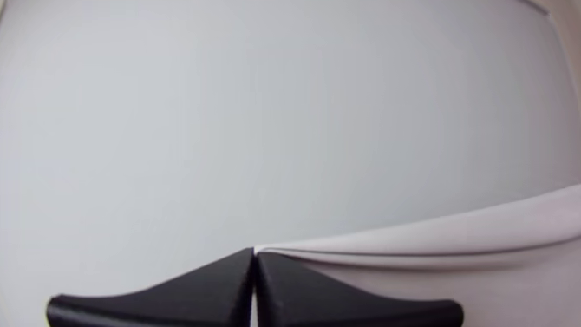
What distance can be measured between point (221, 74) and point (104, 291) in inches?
17.13

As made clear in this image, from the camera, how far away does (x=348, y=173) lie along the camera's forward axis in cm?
48.0

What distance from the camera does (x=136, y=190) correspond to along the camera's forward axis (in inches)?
17.45

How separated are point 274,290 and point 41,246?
0.60m

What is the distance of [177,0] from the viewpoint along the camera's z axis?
47.8 cm

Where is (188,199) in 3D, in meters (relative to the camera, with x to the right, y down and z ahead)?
(-0.159, 0.056, 0.451)

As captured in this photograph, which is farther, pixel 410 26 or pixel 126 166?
pixel 410 26

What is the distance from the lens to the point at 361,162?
484 millimetres

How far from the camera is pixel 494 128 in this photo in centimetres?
52.4

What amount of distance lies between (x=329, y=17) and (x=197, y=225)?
0.43 m

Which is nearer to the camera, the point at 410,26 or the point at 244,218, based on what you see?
the point at 244,218

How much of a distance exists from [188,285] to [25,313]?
0.69 metres

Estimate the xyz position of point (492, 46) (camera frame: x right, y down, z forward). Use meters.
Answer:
(0.479, -0.274, 0.544)

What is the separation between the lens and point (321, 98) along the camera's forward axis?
48.5 centimetres

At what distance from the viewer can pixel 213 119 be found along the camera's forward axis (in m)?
0.47

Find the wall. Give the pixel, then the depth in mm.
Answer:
[273, 95], 478 mm

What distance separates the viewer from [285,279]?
68 mm
